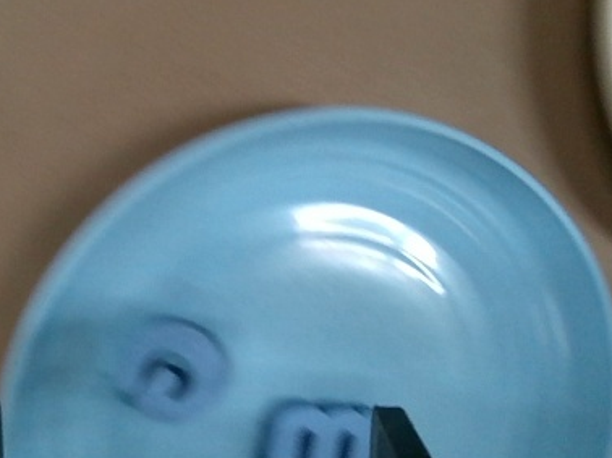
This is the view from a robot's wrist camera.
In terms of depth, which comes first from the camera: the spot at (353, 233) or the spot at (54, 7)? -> the spot at (54, 7)
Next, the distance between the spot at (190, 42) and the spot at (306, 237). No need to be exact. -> about 3 inches
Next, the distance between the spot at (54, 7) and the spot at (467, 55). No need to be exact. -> about 5 inches
